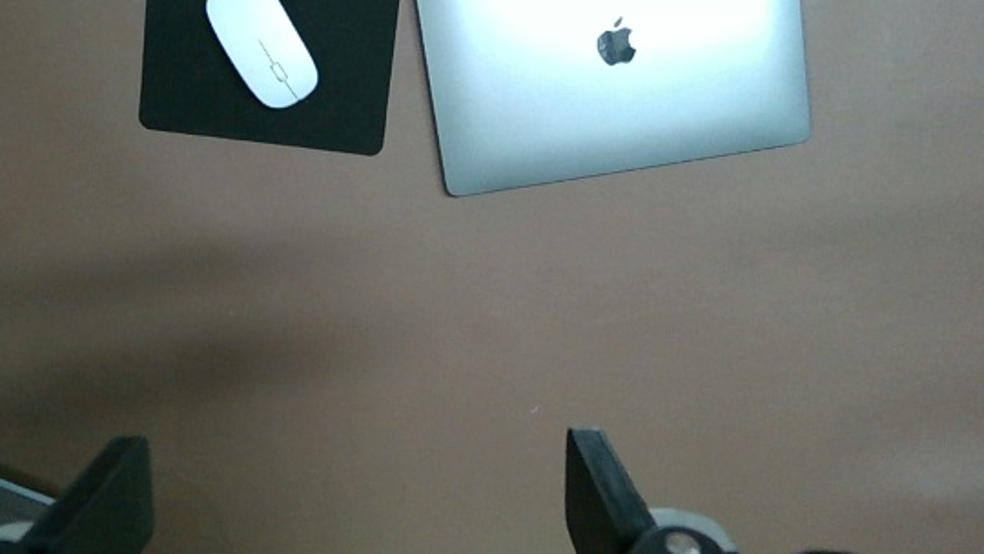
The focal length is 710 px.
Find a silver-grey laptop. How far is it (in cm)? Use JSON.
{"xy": [616, 37], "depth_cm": 57.0}
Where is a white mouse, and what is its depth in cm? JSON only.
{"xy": [248, 19], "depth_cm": 56.3}
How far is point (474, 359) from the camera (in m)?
0.617
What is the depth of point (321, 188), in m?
0.599
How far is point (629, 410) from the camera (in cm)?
61.9
